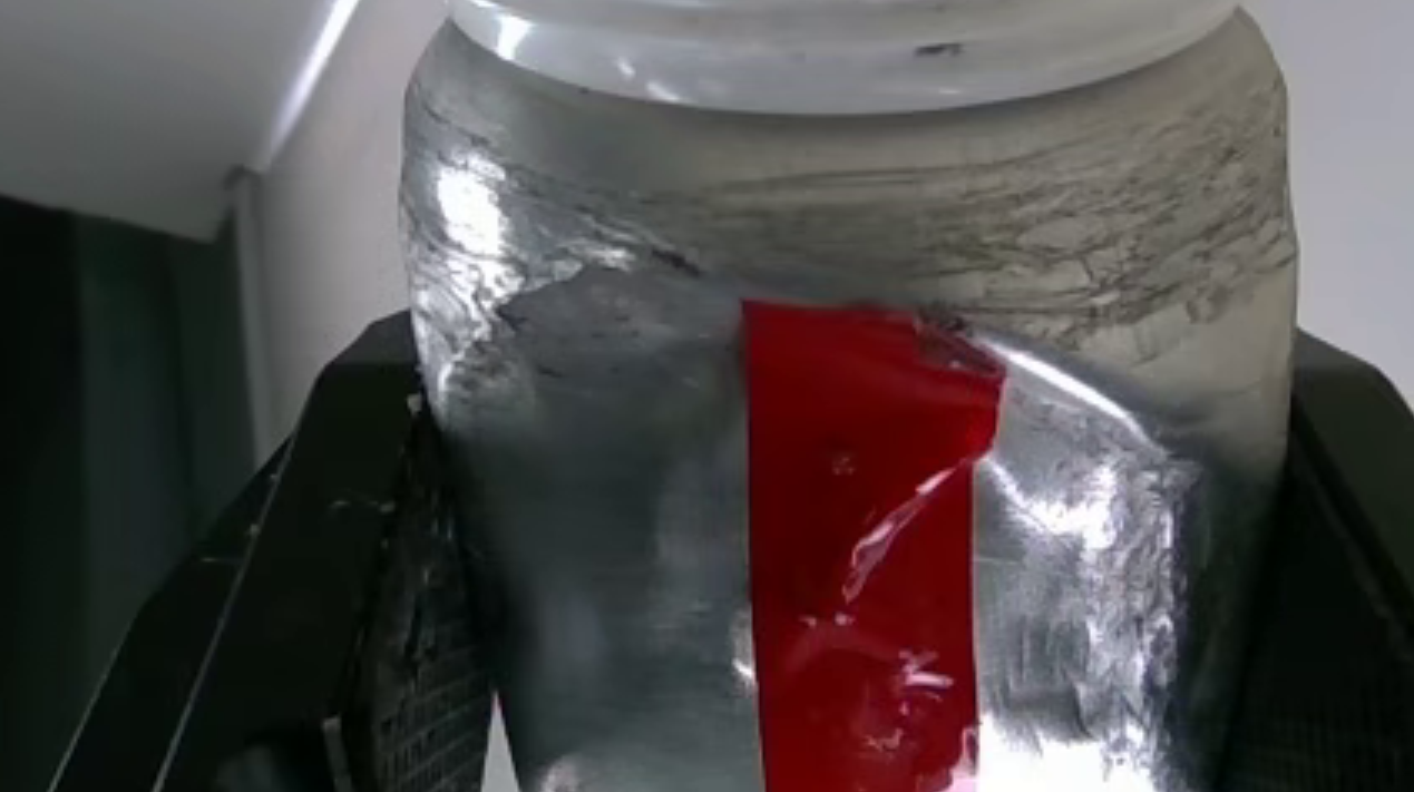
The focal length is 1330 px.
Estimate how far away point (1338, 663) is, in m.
0.067
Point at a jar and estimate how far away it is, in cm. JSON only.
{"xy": [850, 218], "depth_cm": 5.8}
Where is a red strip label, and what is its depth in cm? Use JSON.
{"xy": [874, 409], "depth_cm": 6.0}
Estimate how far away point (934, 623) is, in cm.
6.5
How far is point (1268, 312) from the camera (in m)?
0.065
